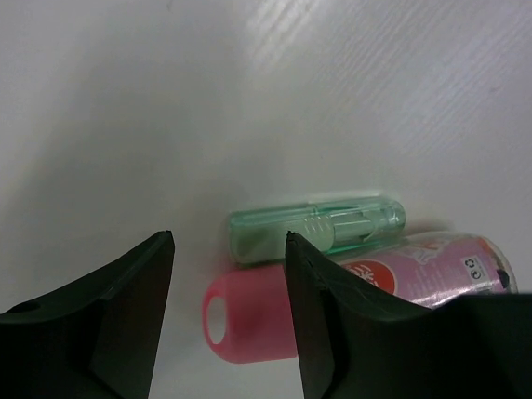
- What distance is the pink-capped cylinder seen at (425, 273) from the camera at in millimeters? Leave out the unit.
= 152
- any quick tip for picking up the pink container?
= grip gently across its sides, it could roll
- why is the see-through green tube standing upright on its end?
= it isn't upright, the green tube is lying on its side.
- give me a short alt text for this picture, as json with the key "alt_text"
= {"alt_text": "a translucent green tube and a pink container lying side by side on a pale surface, with black gripper fingers in front"}
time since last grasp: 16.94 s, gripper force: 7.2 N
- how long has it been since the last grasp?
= 16.94 s
